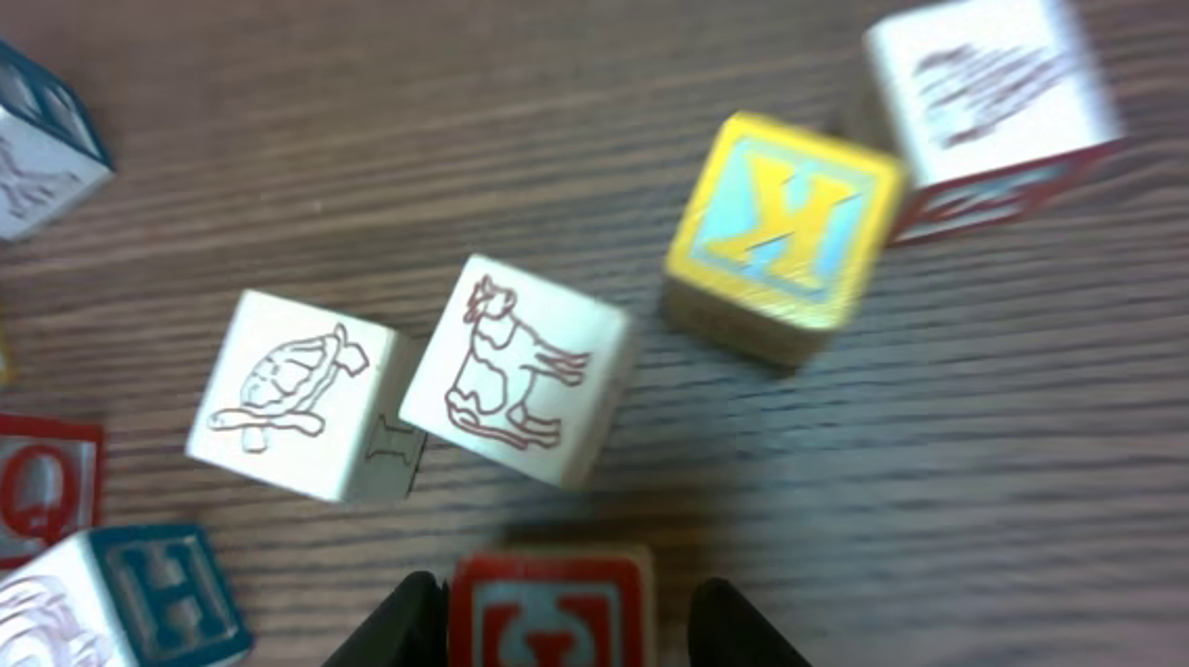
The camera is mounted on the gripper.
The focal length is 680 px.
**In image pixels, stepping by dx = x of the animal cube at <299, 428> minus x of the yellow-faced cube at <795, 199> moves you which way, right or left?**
Left.

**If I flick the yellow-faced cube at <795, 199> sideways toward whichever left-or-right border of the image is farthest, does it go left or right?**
Left.

